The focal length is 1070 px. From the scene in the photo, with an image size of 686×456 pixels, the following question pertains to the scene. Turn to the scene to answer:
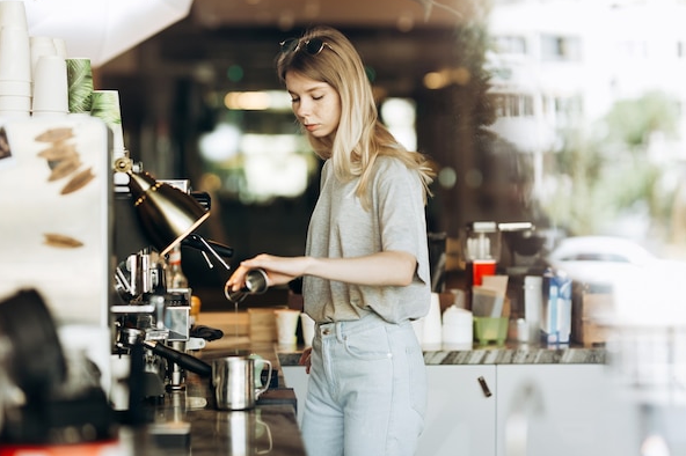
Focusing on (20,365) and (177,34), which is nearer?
(20,365)

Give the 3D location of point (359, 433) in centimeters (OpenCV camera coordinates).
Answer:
(4, 45, 232)

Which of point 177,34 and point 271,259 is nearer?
point 271,259

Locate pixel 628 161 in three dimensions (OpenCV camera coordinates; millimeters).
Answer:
(1259, -294, 4712)

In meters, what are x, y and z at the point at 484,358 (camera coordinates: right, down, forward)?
(0.49, 0.45, 3.70)

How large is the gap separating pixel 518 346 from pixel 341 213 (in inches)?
63.1

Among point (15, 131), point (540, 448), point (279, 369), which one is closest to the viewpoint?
point (15, 131)

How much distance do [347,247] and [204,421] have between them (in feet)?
1.69

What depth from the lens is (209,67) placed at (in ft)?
17.1

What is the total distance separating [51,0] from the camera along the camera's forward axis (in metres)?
3.96

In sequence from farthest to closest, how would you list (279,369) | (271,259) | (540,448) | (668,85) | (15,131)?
(668,85) > (540,448) > (279,369) > (271,259) > (15,131)

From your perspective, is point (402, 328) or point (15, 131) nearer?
point (15, 131)

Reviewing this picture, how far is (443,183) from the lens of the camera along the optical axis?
5192 millimetres

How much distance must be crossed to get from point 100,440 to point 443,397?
2556 millimetres

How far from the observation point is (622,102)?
4.64m

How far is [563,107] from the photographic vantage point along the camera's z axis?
470 cm

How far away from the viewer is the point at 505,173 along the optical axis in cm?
490

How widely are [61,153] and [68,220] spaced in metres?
0.11

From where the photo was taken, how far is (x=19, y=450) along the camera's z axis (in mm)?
1220

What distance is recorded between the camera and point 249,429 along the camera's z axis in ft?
6.85

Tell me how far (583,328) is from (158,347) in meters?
1.94

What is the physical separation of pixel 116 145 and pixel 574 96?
2715mm

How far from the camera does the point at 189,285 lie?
16.9 feet
